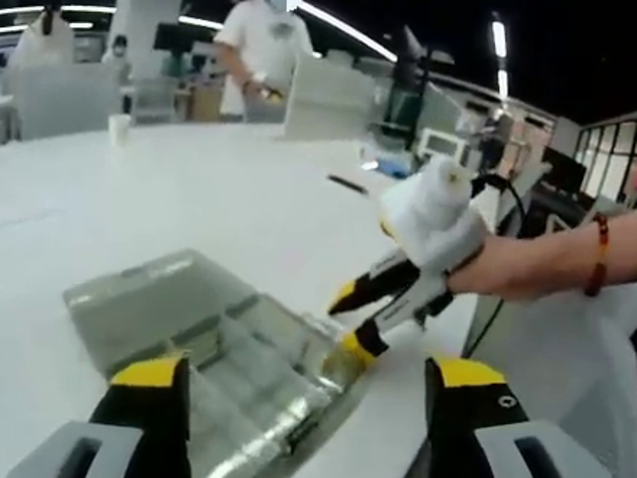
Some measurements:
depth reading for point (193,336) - 0.22 m
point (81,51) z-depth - 3.29 m
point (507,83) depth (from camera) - 4.48 m
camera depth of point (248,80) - 1.34 m
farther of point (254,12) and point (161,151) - point (254,12)
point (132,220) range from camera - 0.41 m
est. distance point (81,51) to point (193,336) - 5.89 m
